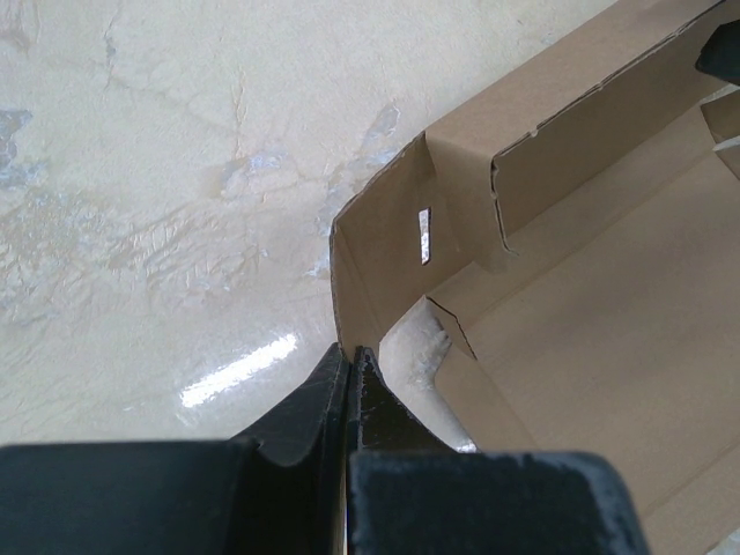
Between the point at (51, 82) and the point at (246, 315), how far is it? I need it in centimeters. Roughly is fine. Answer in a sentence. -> The Euclidean distance from the point at (246, 315) to the point at (51, 82) measures 20 centimeters.
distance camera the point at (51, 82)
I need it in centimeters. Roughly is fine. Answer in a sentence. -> The point at (51, 82) appears at a camera distance of 29 centimeters.
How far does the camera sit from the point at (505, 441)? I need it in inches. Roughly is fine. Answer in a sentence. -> Relative to the camera, the point at (505, 441) sits at a depth of 10 inches.
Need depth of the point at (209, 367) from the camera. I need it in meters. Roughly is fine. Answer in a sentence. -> Looking through the camera, the point at (209, 367) is about 0.26 meters away.
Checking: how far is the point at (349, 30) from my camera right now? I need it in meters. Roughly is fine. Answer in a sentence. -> The point at (349, 30) has a depth from the camera of 0.29 meters.
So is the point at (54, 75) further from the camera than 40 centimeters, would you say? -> no
